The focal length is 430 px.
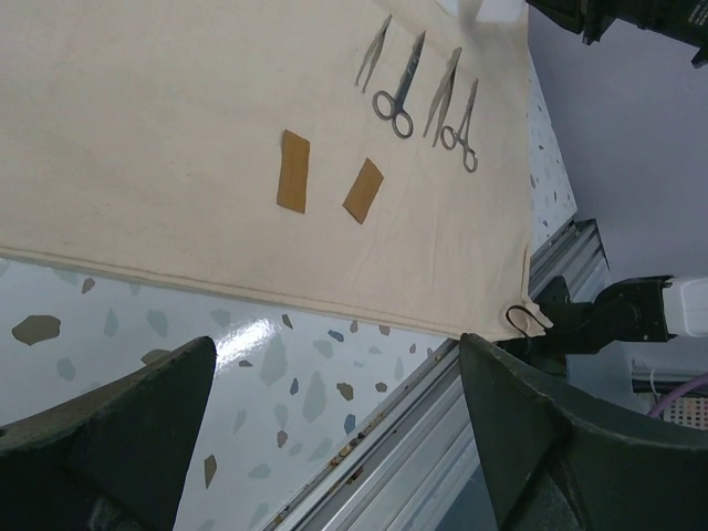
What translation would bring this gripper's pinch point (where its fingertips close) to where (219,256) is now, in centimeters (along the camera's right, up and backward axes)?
(-8.2, 3.3, -12.7)

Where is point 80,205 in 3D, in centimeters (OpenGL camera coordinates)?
(-14.9, 3.4, -22.6)

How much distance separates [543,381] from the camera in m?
0.10

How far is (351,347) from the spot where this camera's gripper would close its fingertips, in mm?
199

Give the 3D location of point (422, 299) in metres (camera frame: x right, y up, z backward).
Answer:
(0.057, -0.028, -0.404)

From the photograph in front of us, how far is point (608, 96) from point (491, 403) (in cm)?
69.5

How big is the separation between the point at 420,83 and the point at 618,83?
0.38m

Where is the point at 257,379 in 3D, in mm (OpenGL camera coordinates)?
(-69, -73, -285)

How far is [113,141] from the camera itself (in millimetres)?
241

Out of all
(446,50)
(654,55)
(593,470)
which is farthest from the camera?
(654,55)

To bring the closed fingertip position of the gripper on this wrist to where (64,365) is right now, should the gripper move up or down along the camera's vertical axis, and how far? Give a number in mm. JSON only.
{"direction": "down", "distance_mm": 24}

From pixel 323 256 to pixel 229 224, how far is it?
3.09 inches

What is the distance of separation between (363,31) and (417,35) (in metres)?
0.09

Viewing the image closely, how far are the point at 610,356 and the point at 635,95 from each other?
1.329ft

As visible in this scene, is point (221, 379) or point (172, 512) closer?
point (172, 512)

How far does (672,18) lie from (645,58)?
231mm

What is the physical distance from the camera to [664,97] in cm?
60.3

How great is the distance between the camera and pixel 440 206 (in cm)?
44.3

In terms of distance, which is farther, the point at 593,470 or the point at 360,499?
the point at 360,499

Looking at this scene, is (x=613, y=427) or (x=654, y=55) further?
(x=654, y=55)

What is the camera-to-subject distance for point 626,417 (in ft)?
0.25

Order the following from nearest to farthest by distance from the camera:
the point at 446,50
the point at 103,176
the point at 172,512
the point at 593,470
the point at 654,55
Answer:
the point at 593,470 → the point at 172,512 → the point at 103,176 → the point at 446,50 → the point at 654,55

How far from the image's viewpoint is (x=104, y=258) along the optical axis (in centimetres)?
23.0

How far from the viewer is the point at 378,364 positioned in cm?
36.1

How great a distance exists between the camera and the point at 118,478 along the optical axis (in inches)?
3.40

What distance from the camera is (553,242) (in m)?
0.64

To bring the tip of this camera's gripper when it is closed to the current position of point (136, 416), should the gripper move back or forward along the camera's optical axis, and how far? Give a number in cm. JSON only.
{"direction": "back", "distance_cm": 5.5}
